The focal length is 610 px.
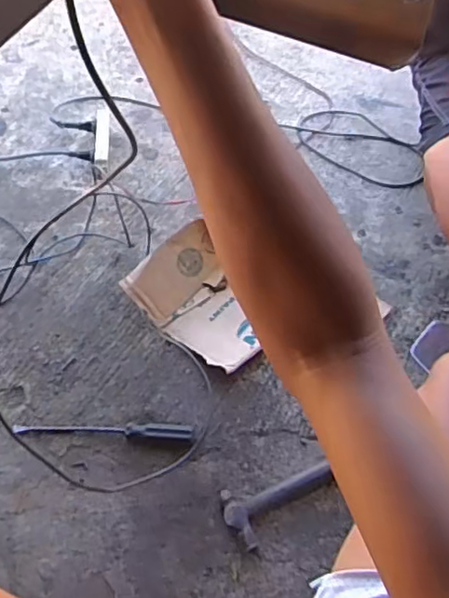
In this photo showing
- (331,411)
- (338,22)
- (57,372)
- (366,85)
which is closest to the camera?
(331,411)

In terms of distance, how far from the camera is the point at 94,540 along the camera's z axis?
87.2 centimetres

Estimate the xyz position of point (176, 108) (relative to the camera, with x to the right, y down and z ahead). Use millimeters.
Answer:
(-26, -104, 327)

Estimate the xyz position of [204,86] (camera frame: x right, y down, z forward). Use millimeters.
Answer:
(-11, -112, 316)

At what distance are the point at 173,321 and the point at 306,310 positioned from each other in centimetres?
69.8

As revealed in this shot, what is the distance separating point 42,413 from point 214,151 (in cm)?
75.4

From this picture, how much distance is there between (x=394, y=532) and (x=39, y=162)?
110.8cm

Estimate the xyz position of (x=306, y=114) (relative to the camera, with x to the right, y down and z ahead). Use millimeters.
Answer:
(176, -399, 1299)

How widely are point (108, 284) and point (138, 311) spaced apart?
0.080 m

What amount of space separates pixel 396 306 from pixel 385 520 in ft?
2.527

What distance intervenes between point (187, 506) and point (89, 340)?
12.69 inches

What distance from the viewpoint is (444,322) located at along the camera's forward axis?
1016 millimetres

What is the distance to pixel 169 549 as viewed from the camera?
86.1 cm

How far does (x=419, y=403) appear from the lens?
32.8 cm

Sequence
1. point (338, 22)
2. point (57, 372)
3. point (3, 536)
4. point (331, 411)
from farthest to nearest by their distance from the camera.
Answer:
1. point (57, 372)
2. point (3, 536)
3. point (338, 22)
4. point (331, 411)

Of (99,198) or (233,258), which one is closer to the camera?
(233,258)

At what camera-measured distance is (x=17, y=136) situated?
1258 mm

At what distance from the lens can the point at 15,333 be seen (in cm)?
104.4

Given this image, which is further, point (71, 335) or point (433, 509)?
point (71, 335)

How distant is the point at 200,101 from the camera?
0.321 m

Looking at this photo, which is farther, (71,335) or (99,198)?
(99,198)

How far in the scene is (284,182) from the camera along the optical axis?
0.328 metres

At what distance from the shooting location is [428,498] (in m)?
0.279
